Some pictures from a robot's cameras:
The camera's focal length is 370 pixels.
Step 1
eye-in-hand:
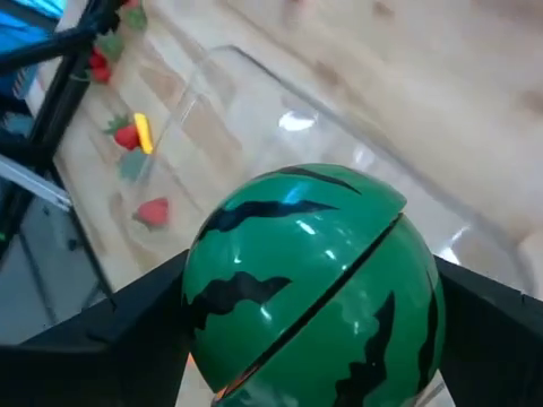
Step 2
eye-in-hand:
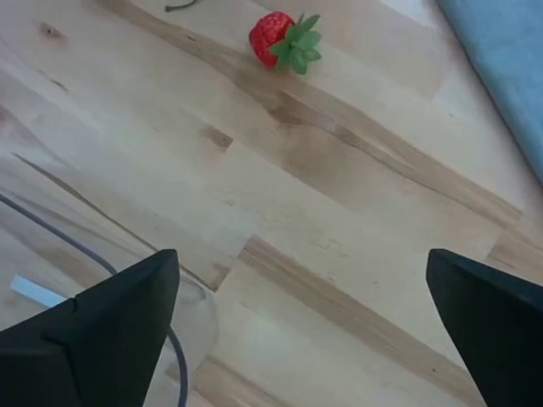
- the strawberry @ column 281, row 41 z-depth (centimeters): 21.7
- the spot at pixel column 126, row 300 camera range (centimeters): 7.5
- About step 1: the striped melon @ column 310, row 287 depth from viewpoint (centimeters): 6.6
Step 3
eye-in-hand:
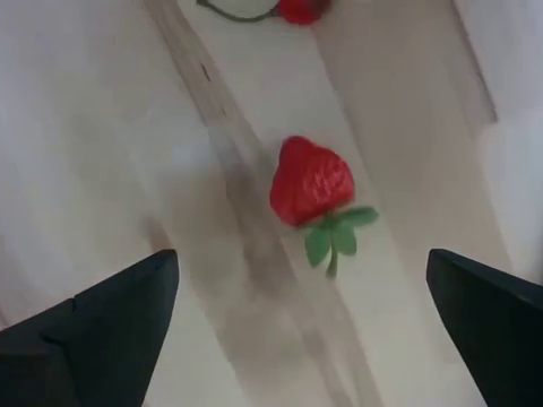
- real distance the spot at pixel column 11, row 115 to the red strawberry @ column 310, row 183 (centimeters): 12.8
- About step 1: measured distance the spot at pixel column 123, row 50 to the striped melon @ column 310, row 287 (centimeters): 56.4
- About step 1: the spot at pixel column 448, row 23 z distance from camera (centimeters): 27.0
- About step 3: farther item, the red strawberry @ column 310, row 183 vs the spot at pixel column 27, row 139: spot at pixel column 27, row 139
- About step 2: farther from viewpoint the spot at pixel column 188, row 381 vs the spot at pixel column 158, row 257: spot at pixel column 188, row 381
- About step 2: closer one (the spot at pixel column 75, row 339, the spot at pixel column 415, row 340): spot at pixel column 75, row 339
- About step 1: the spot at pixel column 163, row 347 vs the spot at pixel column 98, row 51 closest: spot at pixel column 163, row 347
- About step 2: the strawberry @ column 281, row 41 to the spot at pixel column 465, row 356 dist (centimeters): 18.9
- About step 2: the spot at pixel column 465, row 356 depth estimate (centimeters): 9.1
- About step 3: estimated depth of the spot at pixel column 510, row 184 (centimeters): 15.2
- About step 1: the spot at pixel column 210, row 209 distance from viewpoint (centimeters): 39.9
